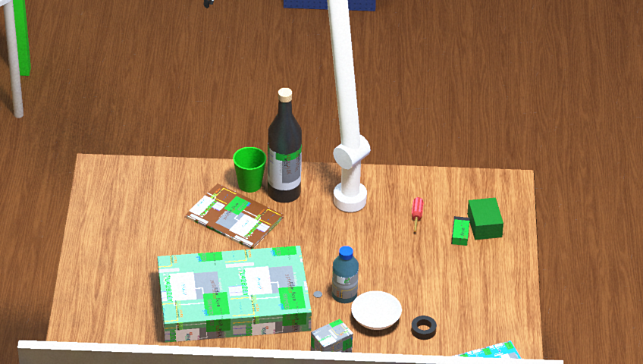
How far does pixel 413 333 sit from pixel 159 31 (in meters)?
2.291

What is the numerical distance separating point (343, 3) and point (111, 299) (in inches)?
32.34

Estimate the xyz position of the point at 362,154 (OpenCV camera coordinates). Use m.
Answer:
(0.090, -0.062, 5.106)

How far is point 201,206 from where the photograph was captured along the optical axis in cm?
519.4

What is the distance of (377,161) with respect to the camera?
21.501 feet

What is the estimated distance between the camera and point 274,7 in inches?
277.80

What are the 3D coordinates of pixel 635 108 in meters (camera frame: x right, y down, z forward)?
(0.924, -0.215, 6.739)

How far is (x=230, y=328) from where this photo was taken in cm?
489.5

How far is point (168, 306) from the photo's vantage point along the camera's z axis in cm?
489.6

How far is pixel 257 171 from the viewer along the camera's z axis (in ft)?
17.038

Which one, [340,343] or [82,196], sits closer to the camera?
[340,343]

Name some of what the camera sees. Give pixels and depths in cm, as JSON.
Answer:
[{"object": "box", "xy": [485, 218], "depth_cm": 513.0}, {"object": "bowl", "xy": [376, 310], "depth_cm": 497.4}]

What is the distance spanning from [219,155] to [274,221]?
1415 millimetres

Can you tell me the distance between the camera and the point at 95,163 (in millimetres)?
5307

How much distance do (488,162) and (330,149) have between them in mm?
454

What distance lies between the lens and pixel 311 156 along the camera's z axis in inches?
258.37

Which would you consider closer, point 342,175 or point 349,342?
point 349,342

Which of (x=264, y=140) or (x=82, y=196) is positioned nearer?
(x=82, y=196)
